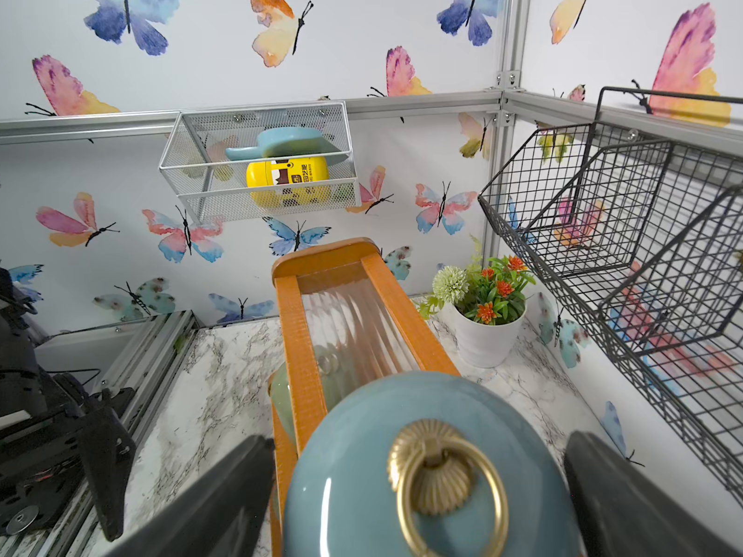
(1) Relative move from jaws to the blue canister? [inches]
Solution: right: 0.1 inches, up: 0.9 inches and back: 0.6 inches
